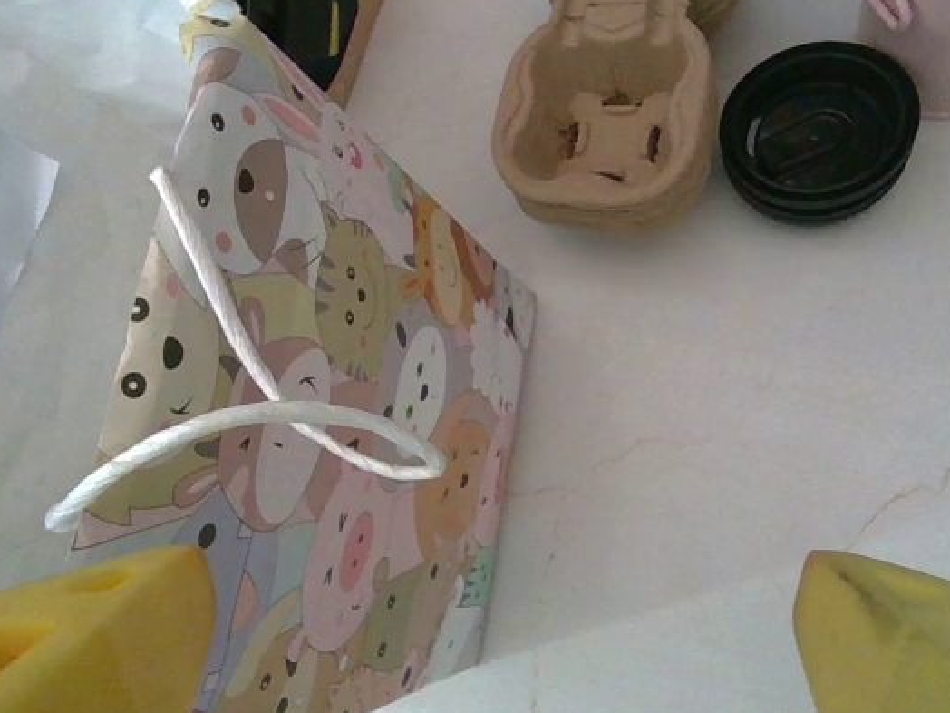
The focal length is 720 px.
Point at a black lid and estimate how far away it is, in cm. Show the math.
Pixel: (818, 124)
Edges: (819, 42), (819, 222)
Apparent span = 222 - 42 = 180 px
Physical span ≈ 9.2 cm
Distance = focal length * physical span / apparent span = 720 * 9.2 / 180 = 36.8 cm
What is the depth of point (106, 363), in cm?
28.8
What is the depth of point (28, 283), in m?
0.257
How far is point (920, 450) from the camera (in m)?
0.329
